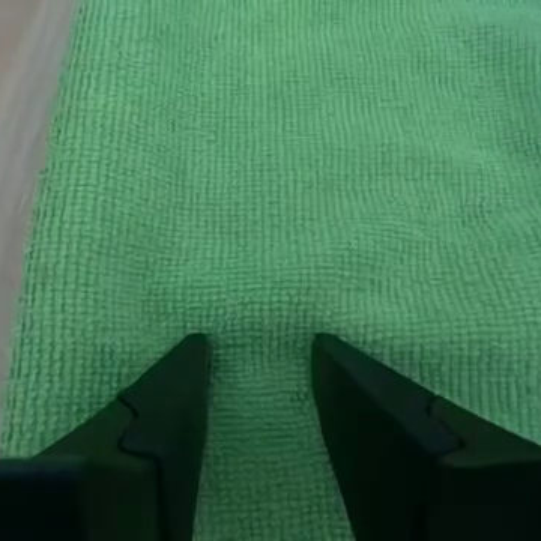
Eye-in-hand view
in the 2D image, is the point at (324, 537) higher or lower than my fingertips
lower

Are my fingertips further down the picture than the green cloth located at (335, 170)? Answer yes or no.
yes

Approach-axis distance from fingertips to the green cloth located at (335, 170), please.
roughly 1 in

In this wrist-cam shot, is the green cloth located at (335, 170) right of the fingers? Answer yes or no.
yes

